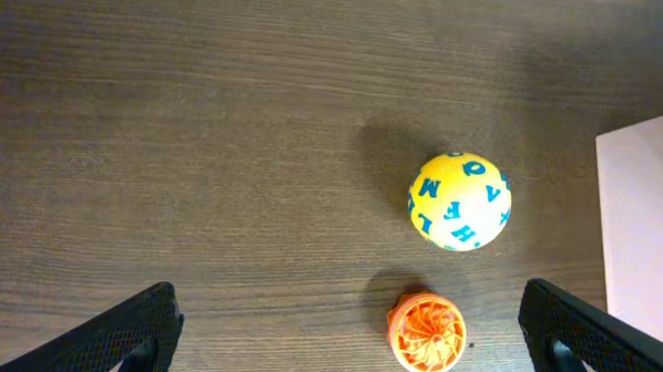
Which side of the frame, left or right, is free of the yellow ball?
left

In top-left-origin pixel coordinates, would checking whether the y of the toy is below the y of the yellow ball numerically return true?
no

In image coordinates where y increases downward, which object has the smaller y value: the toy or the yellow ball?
the yellow ball

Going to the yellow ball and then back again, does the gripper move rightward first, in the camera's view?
yes

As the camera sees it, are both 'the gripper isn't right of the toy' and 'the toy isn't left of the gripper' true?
yes

